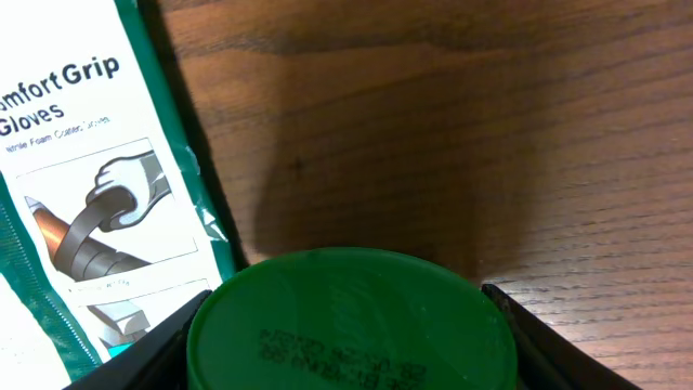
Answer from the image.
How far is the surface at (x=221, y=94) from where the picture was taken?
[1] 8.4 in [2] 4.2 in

[2]

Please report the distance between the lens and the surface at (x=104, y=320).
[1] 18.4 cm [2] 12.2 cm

[2]

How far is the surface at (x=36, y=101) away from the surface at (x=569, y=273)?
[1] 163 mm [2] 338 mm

[1]

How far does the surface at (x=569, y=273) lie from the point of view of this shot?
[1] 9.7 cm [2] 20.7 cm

[1]

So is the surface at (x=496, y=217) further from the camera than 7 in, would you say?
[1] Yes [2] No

[2]

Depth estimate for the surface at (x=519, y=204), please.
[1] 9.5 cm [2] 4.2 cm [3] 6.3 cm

[1]

